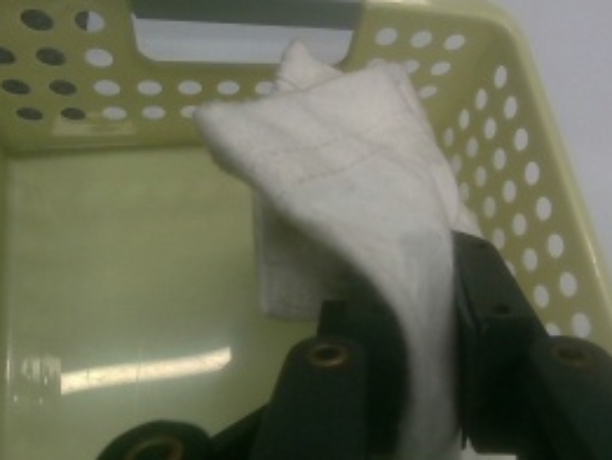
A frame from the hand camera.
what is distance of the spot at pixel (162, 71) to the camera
Approximately 0.205 m
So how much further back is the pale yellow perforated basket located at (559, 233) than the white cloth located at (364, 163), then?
Approximately 0.090 m
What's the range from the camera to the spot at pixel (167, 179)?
Approximately 0.238 m
